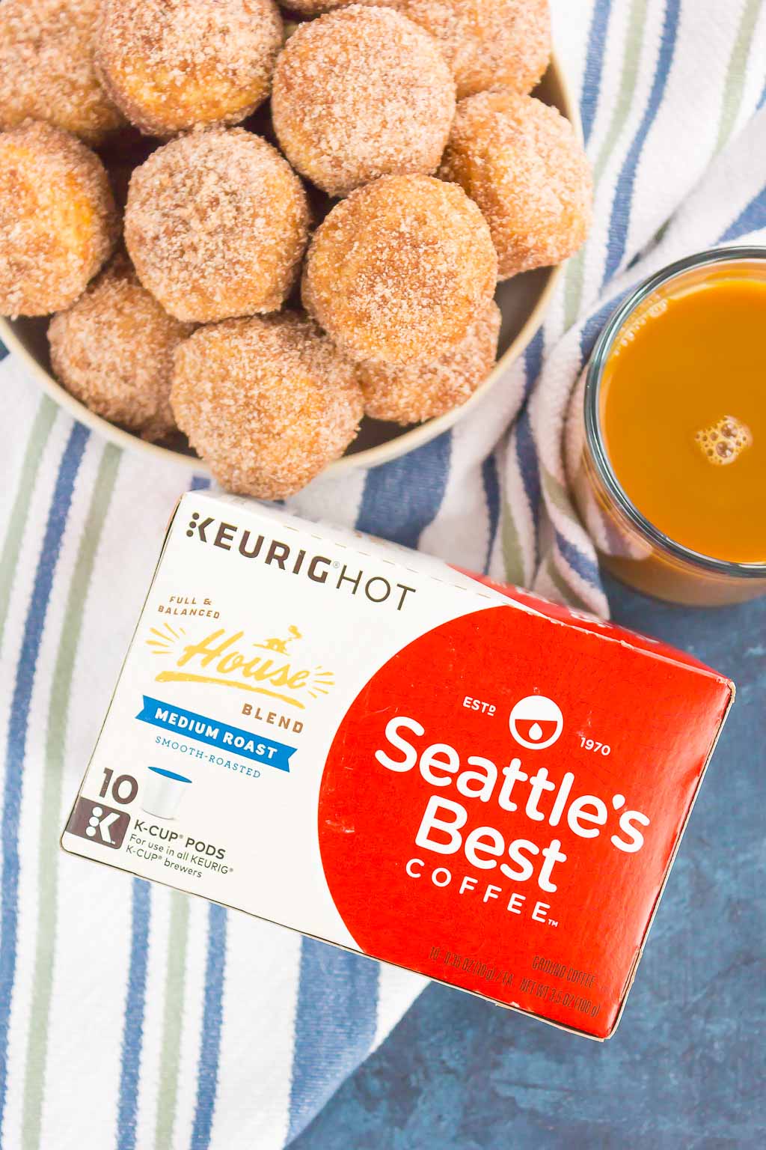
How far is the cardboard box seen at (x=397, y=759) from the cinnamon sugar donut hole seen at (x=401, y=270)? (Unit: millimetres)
I'd say 135 millimetres.

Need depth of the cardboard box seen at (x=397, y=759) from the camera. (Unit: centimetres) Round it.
Maybe 44 centimetres.

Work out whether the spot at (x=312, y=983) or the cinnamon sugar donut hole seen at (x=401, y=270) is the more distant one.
The more distant is the spot at (x=312, y=983).

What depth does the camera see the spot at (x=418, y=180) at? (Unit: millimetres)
About 436 millimetres.

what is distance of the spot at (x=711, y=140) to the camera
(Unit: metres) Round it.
Maybe 0.55 metres.

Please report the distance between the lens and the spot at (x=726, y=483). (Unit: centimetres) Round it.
Roughly 51 centimetres from the viewpoint.

